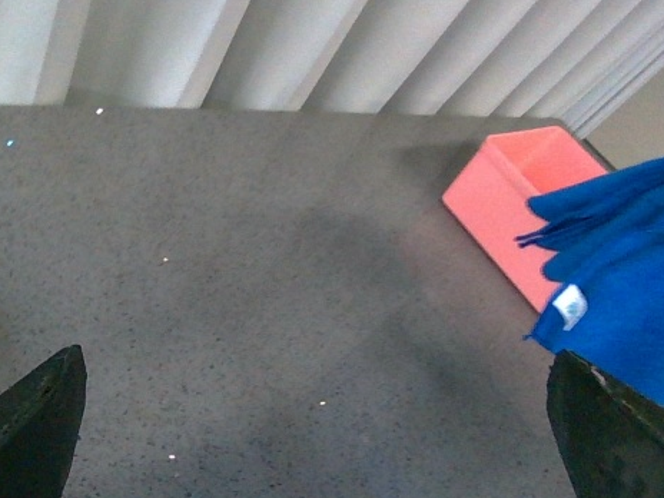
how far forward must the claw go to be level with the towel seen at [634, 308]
20.8 cm.

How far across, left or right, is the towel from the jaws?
Right by 22.3 cm.

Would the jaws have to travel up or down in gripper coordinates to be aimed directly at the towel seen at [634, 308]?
Down.

